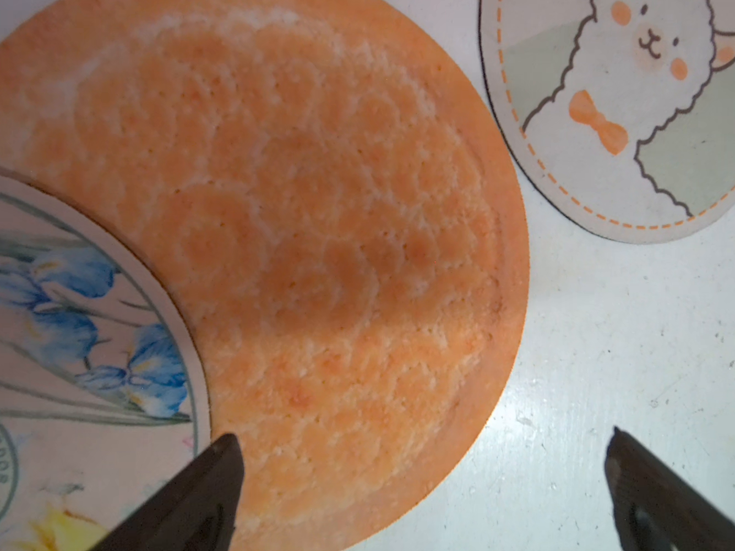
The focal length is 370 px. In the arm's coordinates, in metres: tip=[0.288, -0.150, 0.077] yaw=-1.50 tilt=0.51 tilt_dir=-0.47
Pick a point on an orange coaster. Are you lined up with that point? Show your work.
Orange coaster: pixel (222, 99)
Going straight down, the gripper lands at: (378, 372)
Error right in the image ≈ -0.056 m
Error up in the image ≈ 0.098 m
Image right, in the arm's axes = (cos(yaw), sin(yaw)) = (cos(-1.50), sin(-1.50)) = (0.071, -0.997)
Image up, in the arm's axes = (-sin(yaw), cos(yaw)) = (0.997, 0.071)
Move = error right × image right + error up × image up = -0.056 × (0.071, -0.997) + 0.098 × (0.997, 0.071) = (0.094, 0.063) m
Target = tip + move = (0.288, -0.150) + (0.094, 0.063) = (0.382, -0.087) m
Length of the move = √(0.094² + 0.063²) = 0.113 m
Lined up (within 0.02 m)? 0.113 ≥ 0.02, so no
